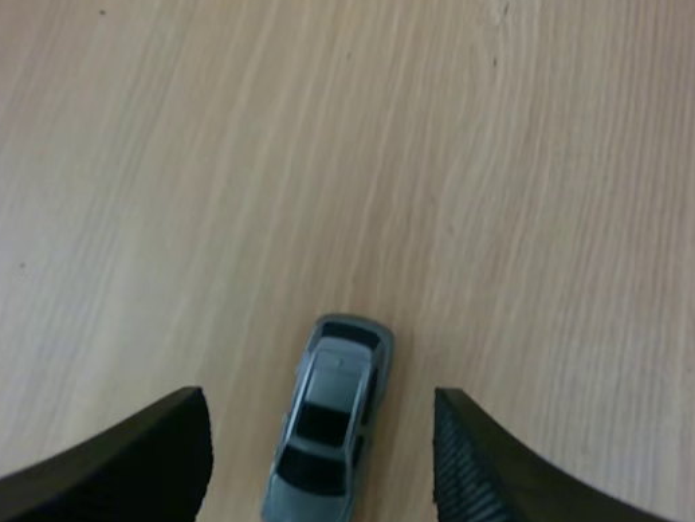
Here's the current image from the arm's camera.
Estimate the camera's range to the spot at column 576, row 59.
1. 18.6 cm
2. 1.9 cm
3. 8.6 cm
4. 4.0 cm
1

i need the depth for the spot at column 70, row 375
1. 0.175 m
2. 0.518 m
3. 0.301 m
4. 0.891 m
1

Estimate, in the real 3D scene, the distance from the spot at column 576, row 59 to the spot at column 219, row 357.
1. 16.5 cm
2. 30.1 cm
1

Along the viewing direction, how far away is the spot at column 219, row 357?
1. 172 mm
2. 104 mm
1

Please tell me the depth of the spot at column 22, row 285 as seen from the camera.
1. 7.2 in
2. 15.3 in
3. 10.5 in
1

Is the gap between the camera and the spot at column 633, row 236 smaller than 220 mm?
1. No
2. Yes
2

